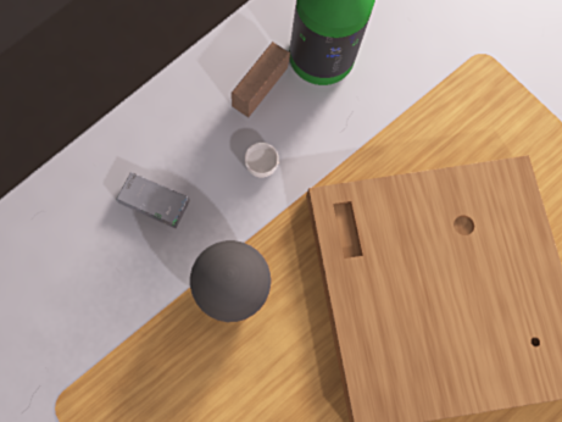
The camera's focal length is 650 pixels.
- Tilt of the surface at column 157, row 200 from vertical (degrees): 90 deg
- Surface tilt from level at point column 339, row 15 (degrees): 56 deg
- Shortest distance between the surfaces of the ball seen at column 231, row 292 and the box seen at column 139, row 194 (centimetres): 4.2 centimetres
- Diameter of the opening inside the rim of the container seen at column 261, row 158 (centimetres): 2.8 centimetres
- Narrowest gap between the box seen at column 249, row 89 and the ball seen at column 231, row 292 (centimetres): 12.7 centimetres
